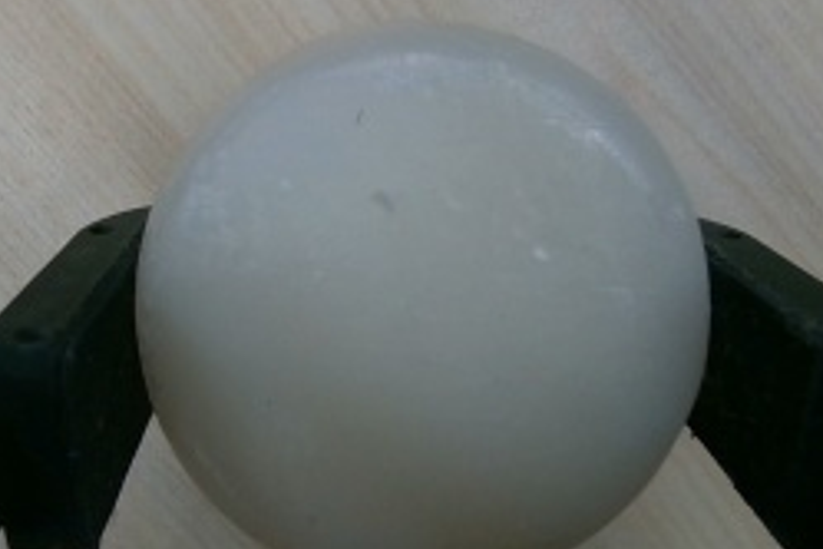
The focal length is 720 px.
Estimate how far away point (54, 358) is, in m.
0.065
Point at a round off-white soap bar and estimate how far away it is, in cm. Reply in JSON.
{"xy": [424, 282], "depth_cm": 7.2}
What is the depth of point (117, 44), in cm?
13.0
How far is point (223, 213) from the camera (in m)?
0.074
